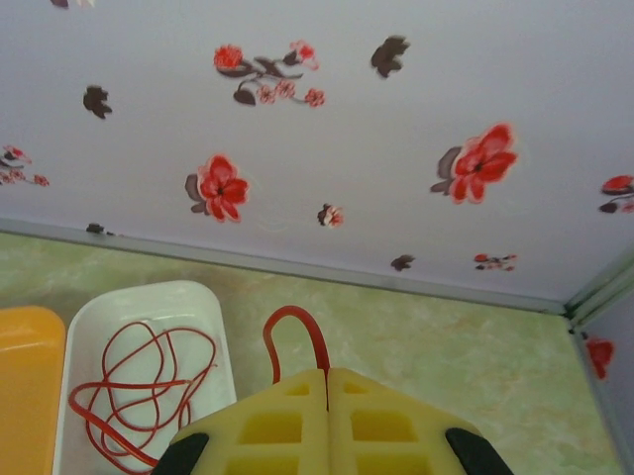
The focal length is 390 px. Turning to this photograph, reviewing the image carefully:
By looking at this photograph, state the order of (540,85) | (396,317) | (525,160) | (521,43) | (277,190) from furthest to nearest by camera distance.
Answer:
(396,317), (277,190), (525,160), (540,85), (521,43)

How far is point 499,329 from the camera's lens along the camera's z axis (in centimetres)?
57.6

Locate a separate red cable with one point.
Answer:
(316, 337)

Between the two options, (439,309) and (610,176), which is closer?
(610,176)

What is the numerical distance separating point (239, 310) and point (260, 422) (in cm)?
48.1

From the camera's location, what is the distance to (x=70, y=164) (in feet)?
1.68

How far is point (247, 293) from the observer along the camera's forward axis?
0.56 m

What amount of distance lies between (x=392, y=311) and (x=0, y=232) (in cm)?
59.4

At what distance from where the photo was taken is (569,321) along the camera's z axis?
2.066ft

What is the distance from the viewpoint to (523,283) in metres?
0.62

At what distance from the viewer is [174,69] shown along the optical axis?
407 mm

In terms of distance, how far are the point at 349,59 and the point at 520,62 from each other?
0.17 metres

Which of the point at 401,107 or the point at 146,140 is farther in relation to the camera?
the point at 146,140

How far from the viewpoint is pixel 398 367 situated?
0.51 m

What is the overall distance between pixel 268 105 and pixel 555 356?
53.1cm

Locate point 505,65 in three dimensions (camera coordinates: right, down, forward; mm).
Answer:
(183, -170, 377)

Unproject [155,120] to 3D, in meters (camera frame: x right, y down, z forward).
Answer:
(-0.195, -0.140, 0.454)

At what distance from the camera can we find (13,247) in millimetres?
550
